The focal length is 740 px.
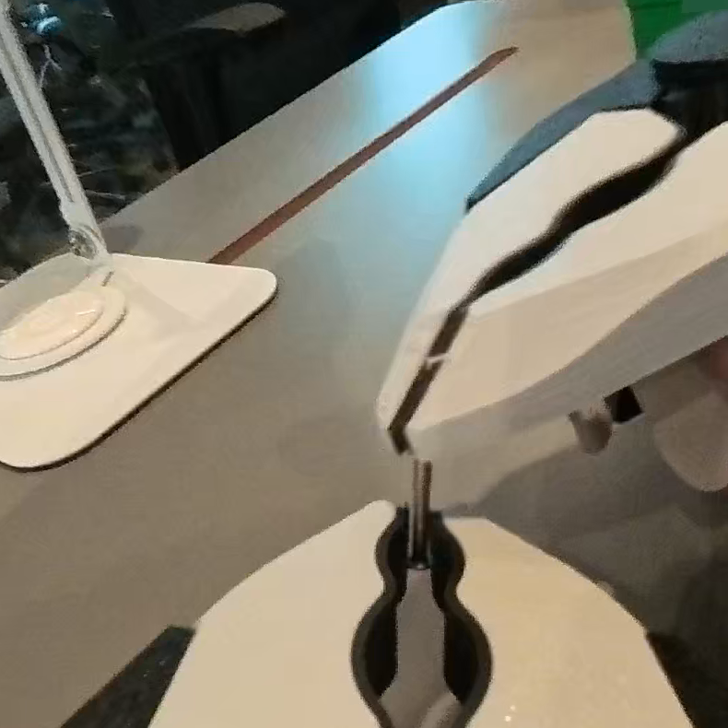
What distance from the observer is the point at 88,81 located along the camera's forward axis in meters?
3.81

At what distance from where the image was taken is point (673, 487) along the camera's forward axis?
220 mm

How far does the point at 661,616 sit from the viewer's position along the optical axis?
18.1cm

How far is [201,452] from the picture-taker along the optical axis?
31.2 cm

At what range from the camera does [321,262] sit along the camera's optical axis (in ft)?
1.43

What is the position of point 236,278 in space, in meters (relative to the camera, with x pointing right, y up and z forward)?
(-0.067, 0.037, 0.441)

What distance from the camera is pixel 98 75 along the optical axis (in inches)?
149.19

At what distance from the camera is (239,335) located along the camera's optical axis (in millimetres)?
391

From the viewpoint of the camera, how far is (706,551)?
19.5 cm

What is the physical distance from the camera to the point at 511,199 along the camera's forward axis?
0.15 m
